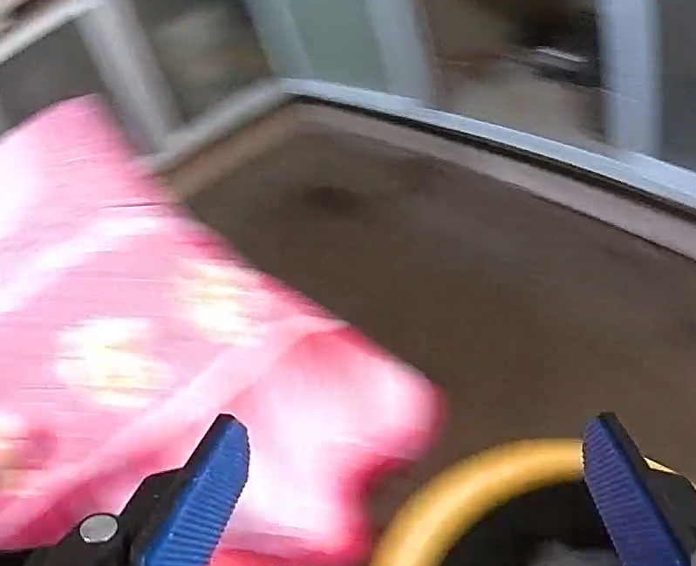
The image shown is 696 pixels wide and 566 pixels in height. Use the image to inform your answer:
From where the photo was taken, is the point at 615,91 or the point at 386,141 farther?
the point at 386,141

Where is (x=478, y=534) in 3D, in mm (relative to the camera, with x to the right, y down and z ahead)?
(113, 230, 439)

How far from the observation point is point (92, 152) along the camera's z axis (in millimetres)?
506

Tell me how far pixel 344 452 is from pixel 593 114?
842mm

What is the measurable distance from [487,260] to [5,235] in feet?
2.687

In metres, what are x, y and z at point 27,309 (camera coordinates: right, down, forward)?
(-0.201, 0.016, 0.290)

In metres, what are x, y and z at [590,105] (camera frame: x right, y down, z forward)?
(0.472, -0.354, 0.940)

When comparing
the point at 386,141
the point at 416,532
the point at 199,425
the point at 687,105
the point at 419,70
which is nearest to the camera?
the point at 199,425

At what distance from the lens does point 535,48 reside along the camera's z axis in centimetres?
117.0

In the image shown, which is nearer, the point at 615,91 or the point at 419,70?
the point at 615,91

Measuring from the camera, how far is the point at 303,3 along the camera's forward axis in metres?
1.319

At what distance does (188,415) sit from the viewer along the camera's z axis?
303 millimetres

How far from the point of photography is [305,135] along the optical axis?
1.659 metres

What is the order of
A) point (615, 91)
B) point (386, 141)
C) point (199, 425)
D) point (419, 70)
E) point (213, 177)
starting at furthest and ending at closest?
point (213, 177), point (386, 141), point (419, 70), point (615, 91), point (199, 425)

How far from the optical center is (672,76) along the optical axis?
2.151 ft

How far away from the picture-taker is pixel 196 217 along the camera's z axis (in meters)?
1.485

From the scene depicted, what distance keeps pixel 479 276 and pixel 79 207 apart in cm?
74.3

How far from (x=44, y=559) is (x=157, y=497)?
25 millimetres

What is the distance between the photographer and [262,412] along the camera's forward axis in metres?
0.352

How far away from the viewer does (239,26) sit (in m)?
1.501

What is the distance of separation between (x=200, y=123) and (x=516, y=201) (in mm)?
1005

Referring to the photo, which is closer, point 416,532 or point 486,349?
point 416,532

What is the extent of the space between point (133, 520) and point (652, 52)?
852mm
